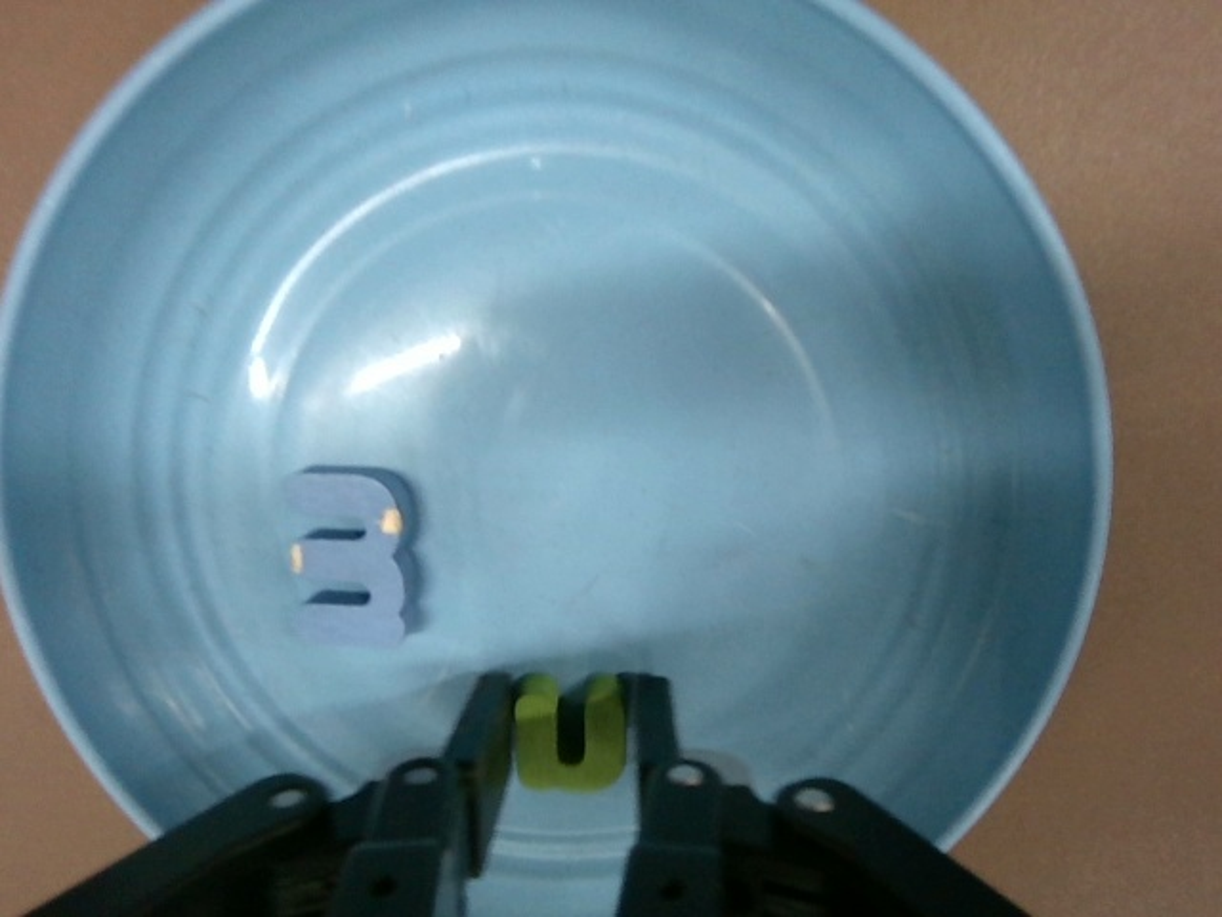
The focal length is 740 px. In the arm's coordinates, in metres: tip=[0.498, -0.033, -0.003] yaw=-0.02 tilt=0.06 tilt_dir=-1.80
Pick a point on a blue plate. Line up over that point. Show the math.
Blue plate: pixel (694, 304)
Where the gripper would land: (570, 746)
Offset right in the picture ≈ 0.027 m
Offset up in the picture ≈ 0.095 m
Picture right, in the arm's axes = (cos(yaw), sin(yaw)) = (cos(-0.02), sin(-0.02)) = (1.000, -0.020)
Picture up, in the arm's axes = (-sin(yaw), cos(yaw)) = (0.020, 1.000)
Move = offset right · picture right + offset up · picture up = 0.027 · (1.000, -0.020) + 0.095 · (0.020, 1.000) = (0.029, 0.094) m
Target = tip + move = (0.498, -0.033) + (0.029, 0.094) = (0.527, 0.061) m
Distance to move = √(0.029² + 0.094²) = 0.098 m
Lined up before moving (within 0.02 m)? 0.098 ≥ 0.02, so no
